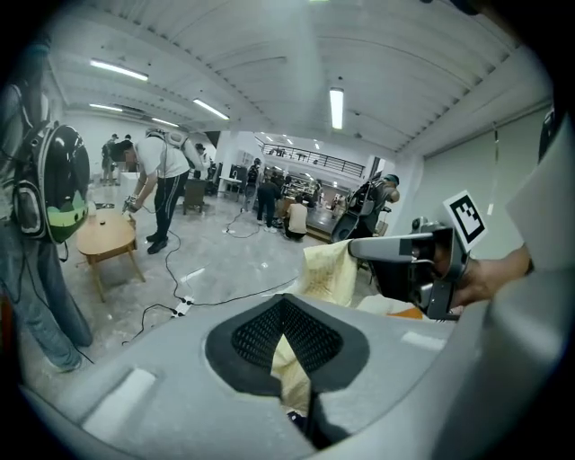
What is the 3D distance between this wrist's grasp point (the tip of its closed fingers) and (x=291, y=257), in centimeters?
212.2

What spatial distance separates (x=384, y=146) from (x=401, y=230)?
2219 millimetres

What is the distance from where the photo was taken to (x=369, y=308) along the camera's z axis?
3.746 feet

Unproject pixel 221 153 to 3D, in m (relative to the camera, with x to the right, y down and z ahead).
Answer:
(-2.374, -2.814, 4.493)

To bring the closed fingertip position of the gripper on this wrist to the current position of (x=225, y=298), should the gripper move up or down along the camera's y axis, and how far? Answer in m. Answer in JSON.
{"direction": "down", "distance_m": 0.594}

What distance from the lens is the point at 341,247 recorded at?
17.3 centimetres

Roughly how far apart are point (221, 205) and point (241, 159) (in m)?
2.257

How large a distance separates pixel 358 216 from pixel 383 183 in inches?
20.76

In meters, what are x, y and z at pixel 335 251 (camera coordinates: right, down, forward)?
(0.069, 0.032, 0.174)

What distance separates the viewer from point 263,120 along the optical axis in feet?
11.076

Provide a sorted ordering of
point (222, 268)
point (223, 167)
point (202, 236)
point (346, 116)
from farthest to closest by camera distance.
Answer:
point (223, 167) > point (346, 116) > point (202, 236) > point (222, 268)

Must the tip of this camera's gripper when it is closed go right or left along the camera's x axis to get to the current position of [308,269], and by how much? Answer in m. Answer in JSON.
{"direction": "right", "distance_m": 0.024}

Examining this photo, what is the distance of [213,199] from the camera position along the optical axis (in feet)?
13.219

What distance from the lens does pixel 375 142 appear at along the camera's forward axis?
2.690m

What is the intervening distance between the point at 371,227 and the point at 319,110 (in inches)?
105.46

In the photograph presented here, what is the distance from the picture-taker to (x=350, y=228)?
1.600 meters

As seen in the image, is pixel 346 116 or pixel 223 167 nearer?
pixel 346 116

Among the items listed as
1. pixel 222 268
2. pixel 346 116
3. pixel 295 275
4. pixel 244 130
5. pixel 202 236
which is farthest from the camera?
pixel 244 130

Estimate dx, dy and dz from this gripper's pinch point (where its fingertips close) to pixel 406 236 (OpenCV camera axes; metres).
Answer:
(0.132, -0.043, 0.015)

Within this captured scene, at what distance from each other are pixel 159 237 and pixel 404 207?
3.991 metres

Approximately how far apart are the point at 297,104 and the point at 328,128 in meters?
1.018

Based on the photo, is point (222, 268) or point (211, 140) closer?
point (222, 268)

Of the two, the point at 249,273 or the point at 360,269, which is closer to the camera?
the point at 249,273

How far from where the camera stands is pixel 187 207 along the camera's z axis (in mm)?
2473

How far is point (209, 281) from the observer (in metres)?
1.210

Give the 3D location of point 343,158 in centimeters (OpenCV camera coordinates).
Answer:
(211.8, -246.8, 432.2)

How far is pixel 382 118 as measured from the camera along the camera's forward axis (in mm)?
1785
